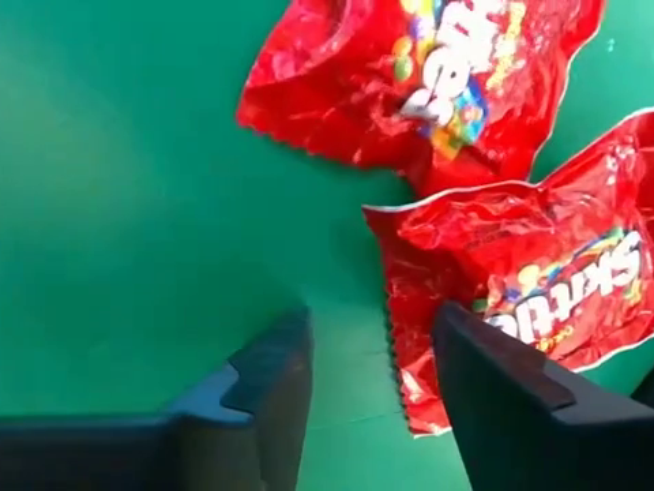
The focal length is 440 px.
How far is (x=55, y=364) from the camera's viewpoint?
0.310ft

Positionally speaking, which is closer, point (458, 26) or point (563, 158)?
point (458, 26)

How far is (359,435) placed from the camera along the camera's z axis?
0.115 m

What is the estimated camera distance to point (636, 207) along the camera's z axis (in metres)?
0.111

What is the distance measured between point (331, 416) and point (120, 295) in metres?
0.059

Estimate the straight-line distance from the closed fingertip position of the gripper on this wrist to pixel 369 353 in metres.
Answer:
0.009

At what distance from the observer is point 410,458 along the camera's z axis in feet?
0.394

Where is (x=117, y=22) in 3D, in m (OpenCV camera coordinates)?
(-0.040, -0.043, 0.085)

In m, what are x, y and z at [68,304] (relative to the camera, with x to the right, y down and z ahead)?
(-0.054, 0.012, 0.093)

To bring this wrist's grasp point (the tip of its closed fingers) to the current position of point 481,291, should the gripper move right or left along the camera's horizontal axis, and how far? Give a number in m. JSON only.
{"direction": "right", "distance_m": 0.022}

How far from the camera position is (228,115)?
0.303 feet

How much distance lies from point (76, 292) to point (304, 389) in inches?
2.03

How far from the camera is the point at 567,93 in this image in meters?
0.109

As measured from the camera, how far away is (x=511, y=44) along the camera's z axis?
9.4 cm

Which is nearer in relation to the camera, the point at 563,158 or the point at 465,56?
the point at 465,56

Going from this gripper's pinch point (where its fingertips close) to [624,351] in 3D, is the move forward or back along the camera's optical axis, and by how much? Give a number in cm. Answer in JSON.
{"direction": "forward", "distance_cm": 2.0}

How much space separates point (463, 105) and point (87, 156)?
7.8 cm

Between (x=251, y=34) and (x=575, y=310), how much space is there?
9.9cm

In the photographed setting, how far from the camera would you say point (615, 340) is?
0.383 feet

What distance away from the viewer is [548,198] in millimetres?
101

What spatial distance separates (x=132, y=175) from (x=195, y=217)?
1.5 centimetres

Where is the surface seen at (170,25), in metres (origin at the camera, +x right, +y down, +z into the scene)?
(-0.031, -0.043, 0.087)

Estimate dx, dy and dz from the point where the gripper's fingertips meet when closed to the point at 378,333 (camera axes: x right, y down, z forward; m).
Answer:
(0.000, 0.004, 0.001)

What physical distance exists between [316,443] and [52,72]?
0.332 feet

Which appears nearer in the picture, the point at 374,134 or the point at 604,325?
the point at 374,134
